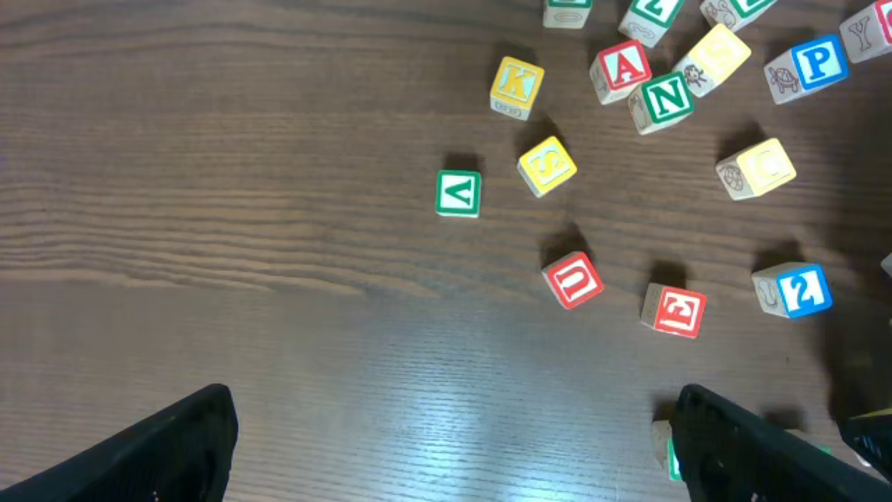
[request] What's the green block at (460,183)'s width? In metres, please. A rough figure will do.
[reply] 0.03 metres
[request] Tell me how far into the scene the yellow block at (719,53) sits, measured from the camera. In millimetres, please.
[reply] 300 millimetres
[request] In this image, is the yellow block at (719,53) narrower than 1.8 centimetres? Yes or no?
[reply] no
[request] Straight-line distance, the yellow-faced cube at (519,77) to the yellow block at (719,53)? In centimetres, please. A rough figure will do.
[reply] 13 centimetres
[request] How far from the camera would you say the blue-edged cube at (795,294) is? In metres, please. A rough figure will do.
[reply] 0.30 metres
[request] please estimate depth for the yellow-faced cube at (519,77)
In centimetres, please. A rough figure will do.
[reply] 31 centimetres
